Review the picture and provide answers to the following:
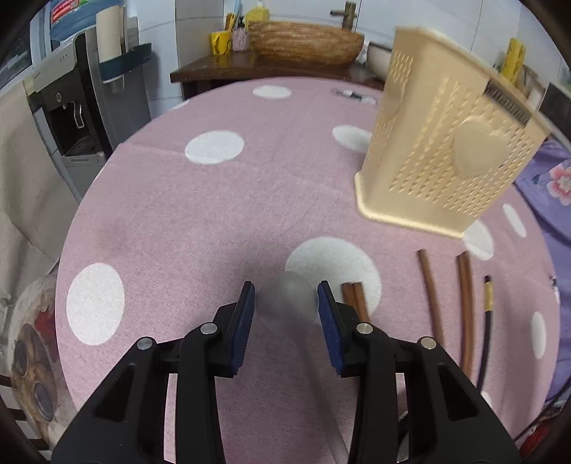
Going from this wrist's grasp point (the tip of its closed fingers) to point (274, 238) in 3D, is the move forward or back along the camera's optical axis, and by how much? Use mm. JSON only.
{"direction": "forward", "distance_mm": 32}

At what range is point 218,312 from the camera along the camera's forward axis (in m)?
0.091

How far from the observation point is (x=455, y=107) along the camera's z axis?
3.33 inches

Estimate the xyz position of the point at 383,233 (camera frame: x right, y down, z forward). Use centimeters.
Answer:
(8.3, 0.2, 17.4)

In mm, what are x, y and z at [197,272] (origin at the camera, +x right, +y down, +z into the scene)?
(-61, 29, 142)

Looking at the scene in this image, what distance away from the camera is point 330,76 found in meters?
0.470

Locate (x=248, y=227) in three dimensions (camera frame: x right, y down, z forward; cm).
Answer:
(-2.8, -0.3, 16.7)

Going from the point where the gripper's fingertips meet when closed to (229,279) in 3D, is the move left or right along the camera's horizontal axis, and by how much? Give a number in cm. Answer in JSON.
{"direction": "left", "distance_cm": 3.7}

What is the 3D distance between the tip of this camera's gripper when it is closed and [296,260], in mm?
28

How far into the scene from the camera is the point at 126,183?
18.6cm

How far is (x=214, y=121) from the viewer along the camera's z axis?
264 millimetres

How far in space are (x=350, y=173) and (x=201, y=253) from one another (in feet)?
0.533

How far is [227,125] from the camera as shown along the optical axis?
257mm

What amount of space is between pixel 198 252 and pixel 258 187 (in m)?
0.080

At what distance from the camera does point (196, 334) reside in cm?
7.1

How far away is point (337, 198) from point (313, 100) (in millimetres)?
242

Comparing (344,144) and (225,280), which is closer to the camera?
(225,280)

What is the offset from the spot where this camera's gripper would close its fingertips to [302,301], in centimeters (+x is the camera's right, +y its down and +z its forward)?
(1.1, 1.1, 0.6)

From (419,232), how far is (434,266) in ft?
0.120

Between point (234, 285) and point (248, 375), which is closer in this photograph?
point (248, 375)

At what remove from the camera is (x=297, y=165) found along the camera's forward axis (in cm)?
21.5

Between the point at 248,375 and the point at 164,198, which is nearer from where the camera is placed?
the point at 248,375

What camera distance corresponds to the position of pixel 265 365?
0.364ft

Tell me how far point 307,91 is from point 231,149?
24.3cm

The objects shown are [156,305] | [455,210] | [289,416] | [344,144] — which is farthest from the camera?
[344,144]

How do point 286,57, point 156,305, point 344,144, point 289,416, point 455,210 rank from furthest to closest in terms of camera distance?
point 286,57, point 344,144, point 455,210, point 156,305, point 289,416

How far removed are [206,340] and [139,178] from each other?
7.87 inches
